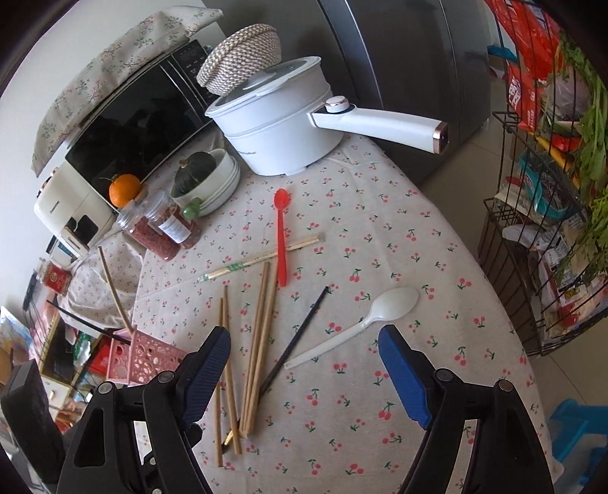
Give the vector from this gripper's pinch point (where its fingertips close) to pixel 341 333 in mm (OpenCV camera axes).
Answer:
(36, 31, 105)

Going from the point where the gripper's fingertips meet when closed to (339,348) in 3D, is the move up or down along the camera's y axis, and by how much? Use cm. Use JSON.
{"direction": "down", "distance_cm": 4.7}

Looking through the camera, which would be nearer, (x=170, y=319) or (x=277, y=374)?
(x=277, y=374)

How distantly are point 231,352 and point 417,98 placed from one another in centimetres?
65.5

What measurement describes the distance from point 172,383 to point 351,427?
18.1 centimetres

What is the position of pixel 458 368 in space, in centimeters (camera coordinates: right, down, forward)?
(14.0, 9.3, 16.8)

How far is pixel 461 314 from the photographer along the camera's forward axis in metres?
0.191

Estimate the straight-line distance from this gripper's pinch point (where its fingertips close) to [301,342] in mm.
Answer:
129

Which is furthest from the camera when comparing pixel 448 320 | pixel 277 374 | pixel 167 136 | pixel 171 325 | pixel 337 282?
pixel 167 136

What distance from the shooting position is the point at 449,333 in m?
0.188

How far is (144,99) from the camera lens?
349mm

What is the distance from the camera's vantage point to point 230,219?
41.6 centimetres

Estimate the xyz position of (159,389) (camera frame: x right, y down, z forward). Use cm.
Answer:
(-5.1, 4.3, 6.2)

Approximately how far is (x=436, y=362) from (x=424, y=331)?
0.035m

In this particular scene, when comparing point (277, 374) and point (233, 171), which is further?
point (233, 171)

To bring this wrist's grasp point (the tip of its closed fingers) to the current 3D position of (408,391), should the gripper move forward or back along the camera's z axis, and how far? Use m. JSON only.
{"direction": "back", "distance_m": 0.054}

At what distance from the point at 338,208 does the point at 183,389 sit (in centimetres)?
30.8

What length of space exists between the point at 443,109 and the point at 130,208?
82.0cm

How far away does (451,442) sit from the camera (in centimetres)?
4.2

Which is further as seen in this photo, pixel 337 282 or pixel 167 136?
pixel 167 136

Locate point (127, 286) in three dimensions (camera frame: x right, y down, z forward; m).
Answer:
(-0.580, 0.062, 0.602)

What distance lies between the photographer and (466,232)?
528mm

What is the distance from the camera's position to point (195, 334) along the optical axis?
313mm

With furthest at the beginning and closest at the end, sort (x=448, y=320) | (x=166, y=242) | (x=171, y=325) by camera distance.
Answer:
1. (x=166, y=242)
2. (x=171, y=325)
3. (x=448, y=320)

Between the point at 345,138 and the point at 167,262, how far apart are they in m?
0.449

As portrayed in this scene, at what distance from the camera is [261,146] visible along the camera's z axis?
1.151ft

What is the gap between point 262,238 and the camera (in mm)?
358
